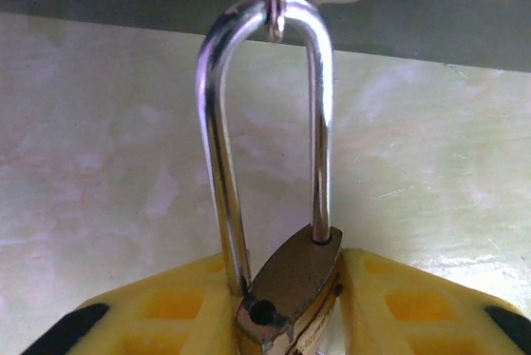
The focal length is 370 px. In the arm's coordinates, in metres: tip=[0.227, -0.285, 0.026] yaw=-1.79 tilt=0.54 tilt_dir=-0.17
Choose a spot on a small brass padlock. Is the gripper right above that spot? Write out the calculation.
Small brass padlock: pixel (284, 308)
Going straight down, the gripper lands at: (294, 245)
Gap right in the picture ≈ -0.002 m
Gap up in the picture ≈ -0.007 m
Picture right, in the arm's axes = (cos(yaw), sin(yaw)) = (cos(-1.79), sin(-1.79)) = (-0.217, -0.976)
Picture up, in the arm's axes = (-sin(yaw), cos(yaw)) = (0.976, -0.217)
Move = gap right × picture right + gap up × picture up = -0.002 × (-0.217, -0.976) + (-0.007) × (0.976, -0.217) = (-0.006, 0.003) m
Goal = tip + move = (0.227, -0.285) + (-0.006, 0.003) = (0.221, -0.282) m
Distance to move = √((-0.006)² + 0.003²) = 0.007 m
Lined up (within 0.02 m)? 0.007 < 0.02, so yes
